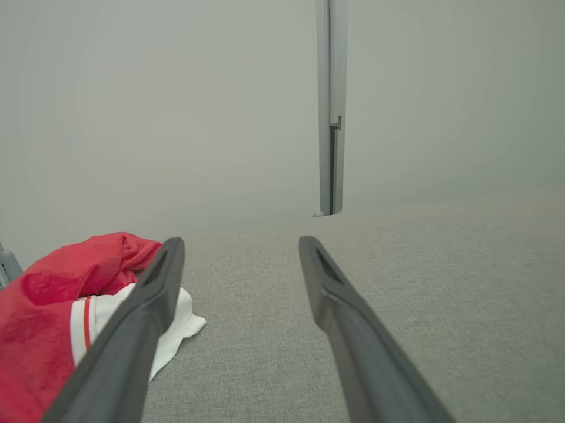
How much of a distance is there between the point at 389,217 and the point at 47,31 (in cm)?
82.0

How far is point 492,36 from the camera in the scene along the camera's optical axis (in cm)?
72.2

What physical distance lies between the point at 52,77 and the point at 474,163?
1.103m

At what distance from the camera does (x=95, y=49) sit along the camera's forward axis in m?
0.615

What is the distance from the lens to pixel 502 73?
2.483 feet

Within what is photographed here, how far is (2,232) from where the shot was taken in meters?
0.736

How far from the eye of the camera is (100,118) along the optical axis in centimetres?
67.2

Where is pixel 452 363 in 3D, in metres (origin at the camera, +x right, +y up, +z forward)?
(0.132, -0.119, 0.230)

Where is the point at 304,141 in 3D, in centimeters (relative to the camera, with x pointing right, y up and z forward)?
(5.6, 18.2, 77.4)

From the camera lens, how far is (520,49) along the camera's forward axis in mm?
741

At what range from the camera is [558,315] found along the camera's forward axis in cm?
26.6

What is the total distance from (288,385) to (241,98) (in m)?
0.650

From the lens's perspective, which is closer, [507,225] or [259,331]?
[259,331]

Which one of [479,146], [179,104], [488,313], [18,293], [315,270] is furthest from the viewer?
[479,146]

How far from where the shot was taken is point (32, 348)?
0.188 metres

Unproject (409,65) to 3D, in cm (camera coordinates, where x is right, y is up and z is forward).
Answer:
(29.9, 34.7, 72.4)

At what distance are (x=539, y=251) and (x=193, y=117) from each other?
689mm

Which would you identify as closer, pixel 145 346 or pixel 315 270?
pixel 145 346

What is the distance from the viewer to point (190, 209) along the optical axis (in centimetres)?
79.6

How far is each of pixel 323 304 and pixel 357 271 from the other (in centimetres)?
27.9

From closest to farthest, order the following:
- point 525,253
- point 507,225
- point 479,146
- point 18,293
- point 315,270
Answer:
1. point 315,270
2. point 18,293
3. point 525,253
4. point 507,225
5. point 479,146

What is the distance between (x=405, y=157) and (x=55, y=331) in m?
0.830

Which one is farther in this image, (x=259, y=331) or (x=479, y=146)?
(x=479, y=146)
